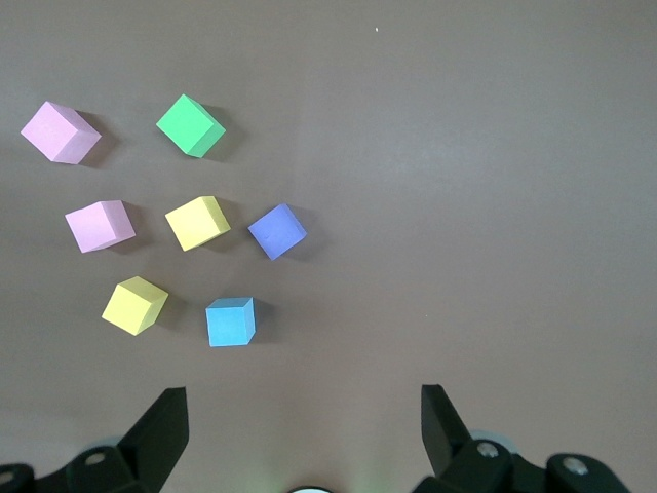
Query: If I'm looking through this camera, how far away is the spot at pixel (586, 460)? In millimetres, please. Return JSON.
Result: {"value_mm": 95}
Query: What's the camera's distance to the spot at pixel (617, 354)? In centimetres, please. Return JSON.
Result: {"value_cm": 65.0}
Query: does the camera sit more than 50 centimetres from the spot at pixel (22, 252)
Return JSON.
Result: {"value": true}
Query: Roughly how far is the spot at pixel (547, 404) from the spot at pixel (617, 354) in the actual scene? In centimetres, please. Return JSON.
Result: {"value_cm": 13.9}
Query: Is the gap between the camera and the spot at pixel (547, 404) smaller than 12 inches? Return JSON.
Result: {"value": false}
